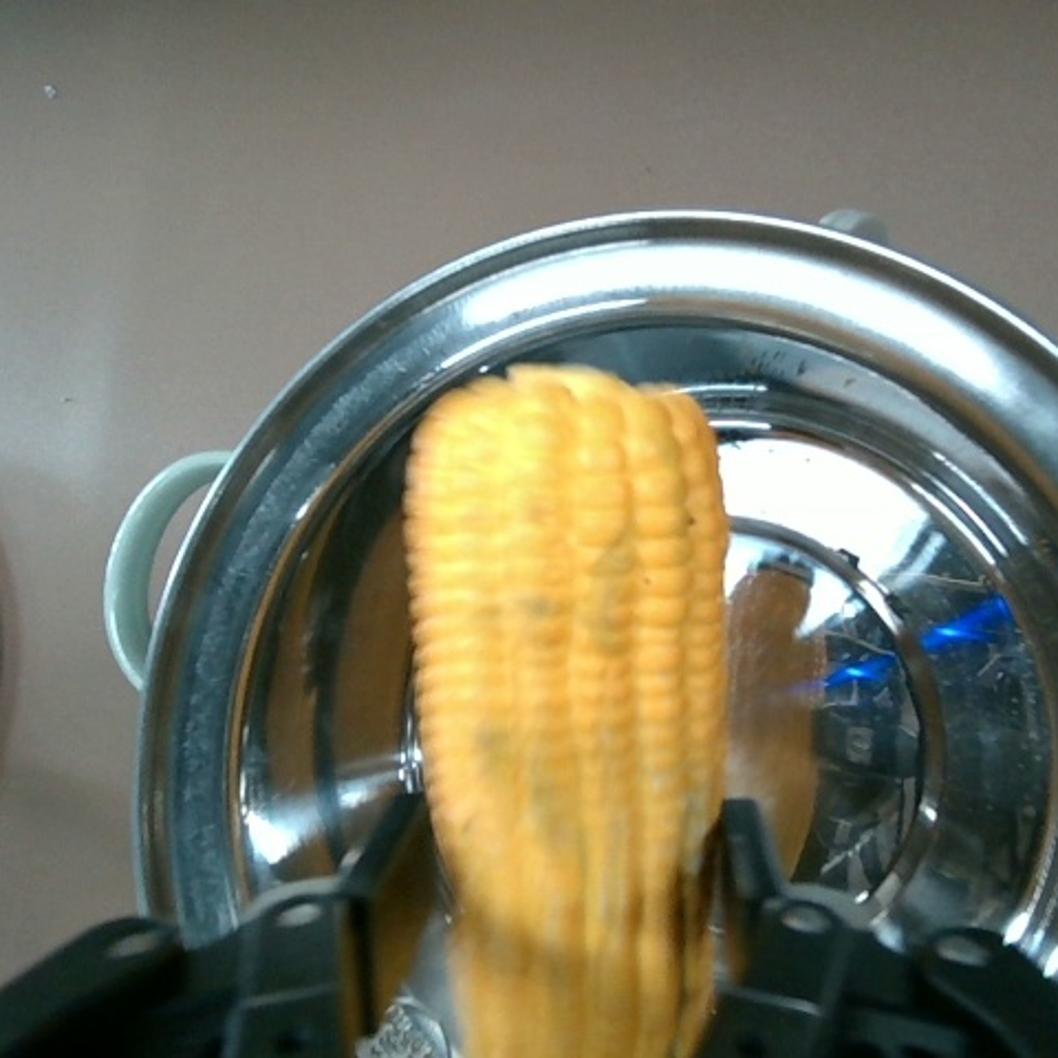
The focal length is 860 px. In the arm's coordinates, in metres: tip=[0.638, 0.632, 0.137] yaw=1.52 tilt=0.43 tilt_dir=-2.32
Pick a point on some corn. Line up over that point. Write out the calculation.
Corn: at (565, 501)
Spot straight below the gripper: (579, 842)
Offset right in the picture ≈ 0.010 m
Offset up in the picture ≈ 0.062 m
Picture right, in the arm's axes = (cos(yaw), sin(yaw)) = (cos(1.52), sin(1.52)) = (0.051, 0.999)
Picture up, in the arm's axes = (-sin(yaw), cos(yaw)) = (-0.999, 0.051)
Move = offset right × picture right + offset up × picture up = 0.010 × (0.051, 0.999) + 0.062 × (-0.999, 0.051) = (-0.061, 0.013) m
New position = tip + move = (0.638, 0.632) + (-0.061, 0.013) = (0.577, 0.645) m
Distance to move = √((-0.061)² + 0.013²) = 0.062 m
Lined up before the move (within 0.02 m)? 0.062 ≥ 0.02, so no
